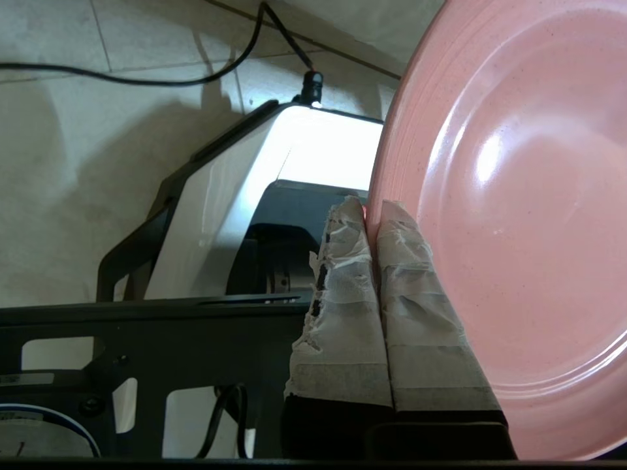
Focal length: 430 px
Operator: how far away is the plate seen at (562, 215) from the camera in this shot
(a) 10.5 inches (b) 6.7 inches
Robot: (b)
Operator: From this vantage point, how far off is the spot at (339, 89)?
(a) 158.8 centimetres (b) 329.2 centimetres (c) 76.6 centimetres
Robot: (c)
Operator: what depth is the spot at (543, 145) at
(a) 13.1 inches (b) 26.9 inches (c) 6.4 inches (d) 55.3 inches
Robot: (c)
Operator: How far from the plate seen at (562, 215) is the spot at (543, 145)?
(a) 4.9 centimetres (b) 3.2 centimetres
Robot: (b)
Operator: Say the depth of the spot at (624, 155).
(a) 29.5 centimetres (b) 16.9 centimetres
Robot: (b)
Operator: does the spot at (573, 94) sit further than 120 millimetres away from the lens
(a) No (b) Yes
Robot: (b)
